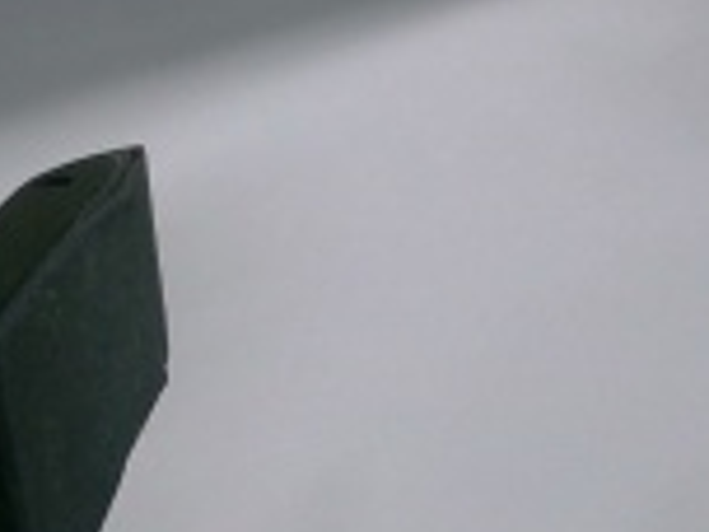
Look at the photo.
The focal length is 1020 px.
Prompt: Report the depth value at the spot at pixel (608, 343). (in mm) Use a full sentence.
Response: The camera sees the spot at pixel (608, 343) at a depth of 263 millimetres.

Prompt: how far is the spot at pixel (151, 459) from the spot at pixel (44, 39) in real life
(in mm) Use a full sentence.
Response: As the crow flies, the spot at pixel (44, 39) to the spot at pixel (151, 459) is 104 millimetres.

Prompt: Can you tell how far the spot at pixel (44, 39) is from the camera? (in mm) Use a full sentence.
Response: The scene depth at the spot at pixel (44, 39) is 240 millimetres.

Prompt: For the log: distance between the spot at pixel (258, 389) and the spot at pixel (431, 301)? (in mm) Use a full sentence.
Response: The vector from the spot at pixel (258, 389) to the spot at pixel (431, 301) has a length of 52 millimetres.

